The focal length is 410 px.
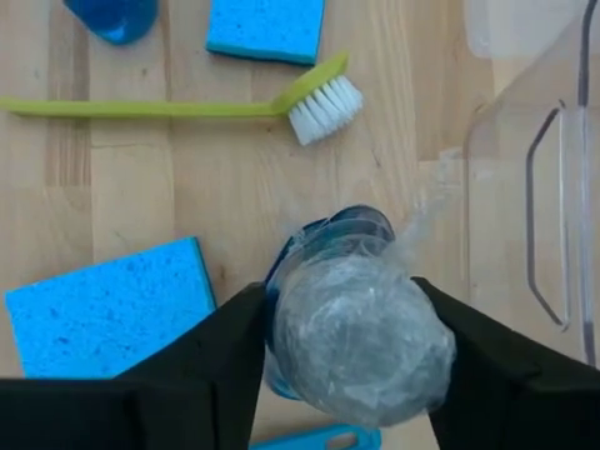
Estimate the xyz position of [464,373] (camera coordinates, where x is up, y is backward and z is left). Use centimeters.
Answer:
(-2.7, -7.3, -3.0)

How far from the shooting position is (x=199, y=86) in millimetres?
232

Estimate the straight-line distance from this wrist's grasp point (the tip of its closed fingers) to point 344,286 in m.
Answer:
0.028

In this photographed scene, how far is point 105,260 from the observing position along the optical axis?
22.7 cm

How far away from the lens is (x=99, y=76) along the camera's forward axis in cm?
23.2

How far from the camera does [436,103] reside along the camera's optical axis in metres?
0.233

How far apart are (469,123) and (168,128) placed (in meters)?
0.174

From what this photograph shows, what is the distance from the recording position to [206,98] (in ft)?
0.759

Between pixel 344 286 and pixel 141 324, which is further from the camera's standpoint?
pixel 141 324

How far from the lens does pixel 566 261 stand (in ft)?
0.752

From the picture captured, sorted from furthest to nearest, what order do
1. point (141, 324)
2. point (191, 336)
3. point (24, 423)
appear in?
point (141, 324) → point (191, 336) → point (24, 423)

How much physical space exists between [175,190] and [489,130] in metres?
0.183

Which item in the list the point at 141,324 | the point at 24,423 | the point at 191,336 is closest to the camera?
the point at 24,423

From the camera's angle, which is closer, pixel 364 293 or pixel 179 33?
pixel 364 293

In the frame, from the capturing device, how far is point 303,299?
8.4cm

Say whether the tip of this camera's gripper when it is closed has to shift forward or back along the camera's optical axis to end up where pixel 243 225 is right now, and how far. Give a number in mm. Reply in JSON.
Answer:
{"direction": "forward", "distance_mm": 120}

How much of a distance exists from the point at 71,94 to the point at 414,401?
0.806ft

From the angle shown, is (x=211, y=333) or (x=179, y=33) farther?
(x=179, y=33)

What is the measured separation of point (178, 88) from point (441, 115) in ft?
0.503

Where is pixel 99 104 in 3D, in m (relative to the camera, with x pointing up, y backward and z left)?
(0.066, -0.218, 0.110)

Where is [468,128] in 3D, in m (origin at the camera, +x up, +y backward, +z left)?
(0.056, -0.233, -0.097)

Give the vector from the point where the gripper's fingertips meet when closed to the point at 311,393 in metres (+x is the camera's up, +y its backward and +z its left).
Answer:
(-0.014, 0.029, 0.006)

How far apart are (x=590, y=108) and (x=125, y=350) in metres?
0.293

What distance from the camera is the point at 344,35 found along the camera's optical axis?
23.4 centimetres

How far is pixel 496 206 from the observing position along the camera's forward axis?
9.09 inches

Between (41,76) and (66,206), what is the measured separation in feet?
0.258

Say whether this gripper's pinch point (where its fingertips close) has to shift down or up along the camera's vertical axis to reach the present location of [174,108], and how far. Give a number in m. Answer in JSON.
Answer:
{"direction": "up", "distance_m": 0.083}
